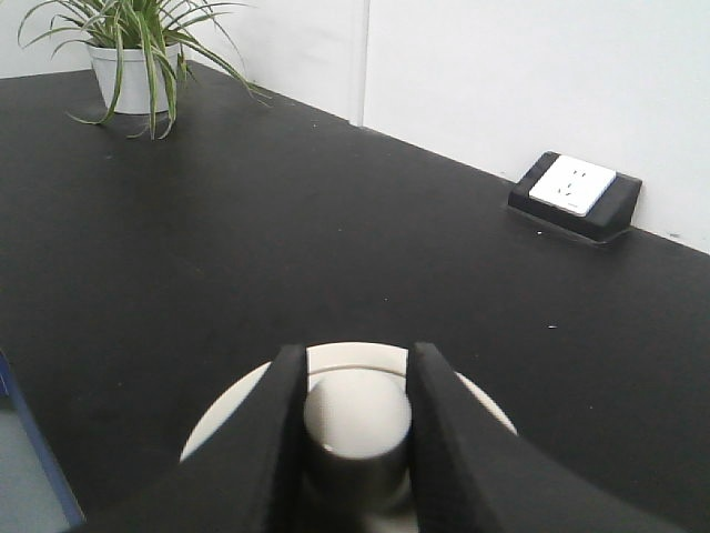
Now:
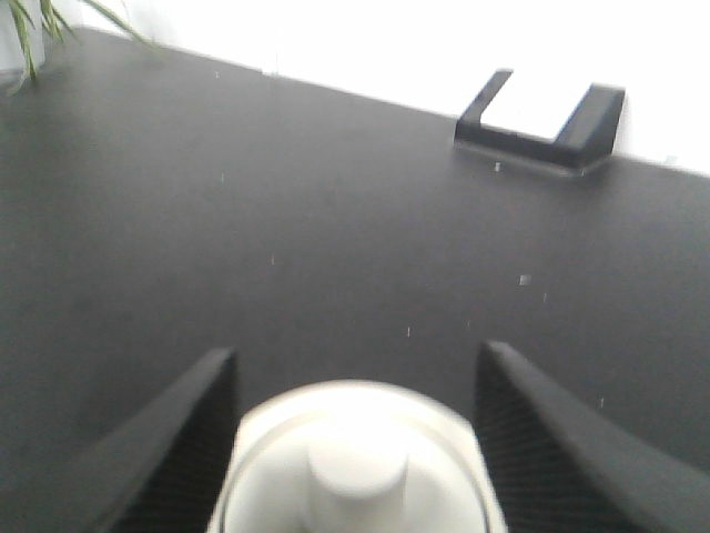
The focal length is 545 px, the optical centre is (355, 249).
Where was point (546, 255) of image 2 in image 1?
[568, 308]
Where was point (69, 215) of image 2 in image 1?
[242, 252]
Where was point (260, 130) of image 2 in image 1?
[357, 184]
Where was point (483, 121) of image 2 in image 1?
[531, 194]
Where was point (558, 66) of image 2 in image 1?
[593, 155]
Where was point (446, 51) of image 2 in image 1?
[505, 130]
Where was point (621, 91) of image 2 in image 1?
[639, 183]
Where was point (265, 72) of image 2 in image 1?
[352, 123]
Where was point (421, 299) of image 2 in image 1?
[482, 332]
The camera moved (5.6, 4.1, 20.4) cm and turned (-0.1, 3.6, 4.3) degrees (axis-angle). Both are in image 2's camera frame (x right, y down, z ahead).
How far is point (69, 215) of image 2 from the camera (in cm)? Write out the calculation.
Match in image 1: (242, 252)
Lens distortion: small
With the camera's turn undone = (242, 252) rotated by (0.1, -3.6, -4.3) degrees = (206, 261)
Parallax in x = 206 - 69 = 137 px
Pixels from centre = 206 - 355 = -149 px
Depth = (focal length × move right - pixels from centre × move ahead) / parallax = (545 × 5.6 - (-149) × 20.4) / 137 = (3052 - (-3039.6)) / 137 = 6091.6 / 137 = 44.5 cm
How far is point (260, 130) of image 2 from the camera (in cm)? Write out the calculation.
Match in image 1: (357, 184)
Lens distortion: small
With the camera's turn undone = (357, 184) rotated by (0.1, -3.6, -4.3) degrees = (318, 184)
Parallax in x = 318 - 260 = 58 px
Pixels from centre = 318 - 355 = -37 px
Depth = (focal length × move right - pixels from centre × move ahead) / parallax = (545 × 5.6 - (-37) × 20.4) / 58 = (3052 - (-754.8)) / 58 = 3806.8 / 58 = 65.6 cm
